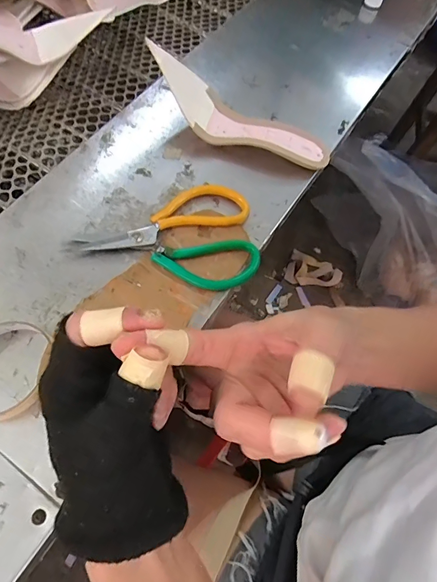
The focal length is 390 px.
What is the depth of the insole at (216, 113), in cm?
44.0
